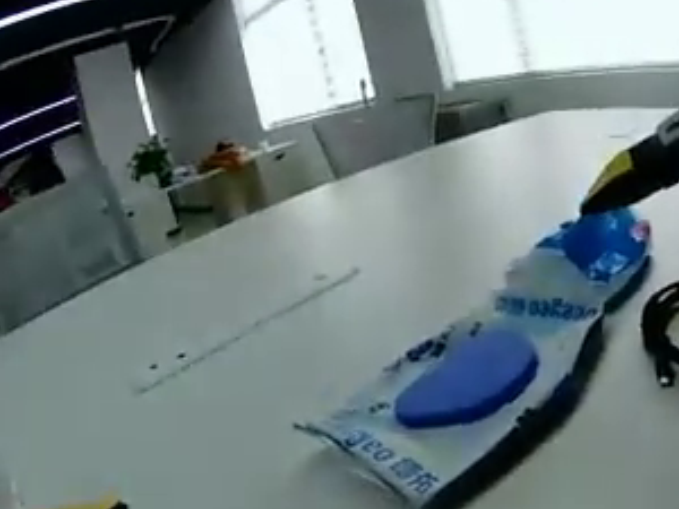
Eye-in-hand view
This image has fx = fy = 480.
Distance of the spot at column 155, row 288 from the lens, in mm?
~763 millimeters.

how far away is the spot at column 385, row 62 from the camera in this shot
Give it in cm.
~310.9 centimeters.

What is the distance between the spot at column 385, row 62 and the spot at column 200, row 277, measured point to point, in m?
~2.769 meters.

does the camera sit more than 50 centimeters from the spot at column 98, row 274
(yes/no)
Yes.

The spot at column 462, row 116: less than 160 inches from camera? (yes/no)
Yes.

